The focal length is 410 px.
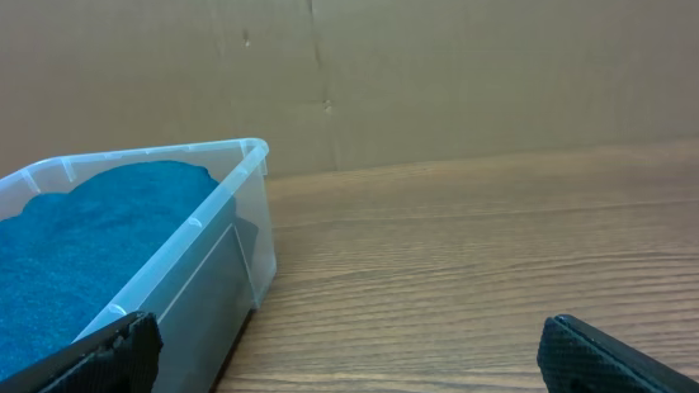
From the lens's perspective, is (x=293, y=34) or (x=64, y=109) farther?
(x=64, y=109)

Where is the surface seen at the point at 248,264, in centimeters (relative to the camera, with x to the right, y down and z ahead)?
(-9.0, 6.0, 36.6)

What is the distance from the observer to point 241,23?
569mm

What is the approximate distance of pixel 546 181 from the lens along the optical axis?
0.519 m

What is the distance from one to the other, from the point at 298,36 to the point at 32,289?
450 mm

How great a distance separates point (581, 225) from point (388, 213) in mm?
211

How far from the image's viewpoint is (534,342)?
1.016 ft

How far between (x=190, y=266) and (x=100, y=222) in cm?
10.0

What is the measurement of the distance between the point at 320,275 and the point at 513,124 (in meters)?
0.373

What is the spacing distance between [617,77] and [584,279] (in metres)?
0.349

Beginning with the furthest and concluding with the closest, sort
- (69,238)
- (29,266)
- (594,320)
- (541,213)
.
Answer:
1. (541,213)
2. (594,320)
3. (69,238)
4. (29,266)

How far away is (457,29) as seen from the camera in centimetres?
55.0

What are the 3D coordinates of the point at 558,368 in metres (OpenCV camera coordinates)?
(0.045, 0.037, 0.088)

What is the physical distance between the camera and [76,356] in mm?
70

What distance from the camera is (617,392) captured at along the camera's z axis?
0.229ft

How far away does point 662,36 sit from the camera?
531 mm

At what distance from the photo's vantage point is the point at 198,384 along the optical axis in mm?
293

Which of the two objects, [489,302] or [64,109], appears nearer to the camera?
[489,302]

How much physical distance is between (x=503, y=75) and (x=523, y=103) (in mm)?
52

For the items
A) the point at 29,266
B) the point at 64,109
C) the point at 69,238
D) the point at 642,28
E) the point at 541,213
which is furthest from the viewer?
the point at 64,109

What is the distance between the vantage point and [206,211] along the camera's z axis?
0.936ft

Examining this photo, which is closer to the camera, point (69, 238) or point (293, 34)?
point (69, 238)

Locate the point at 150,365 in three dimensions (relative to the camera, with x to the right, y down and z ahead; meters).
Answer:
(-0.045, 0.038, 0.094)
